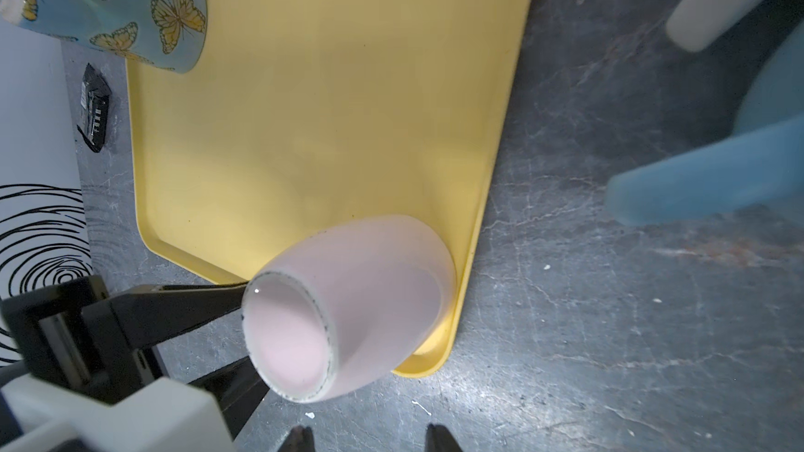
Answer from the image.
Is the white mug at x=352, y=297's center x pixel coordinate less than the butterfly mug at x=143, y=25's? no
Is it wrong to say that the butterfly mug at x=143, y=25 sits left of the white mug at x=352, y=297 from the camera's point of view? no
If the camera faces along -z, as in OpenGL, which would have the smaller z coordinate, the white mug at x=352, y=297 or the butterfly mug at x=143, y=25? the butterfly mug
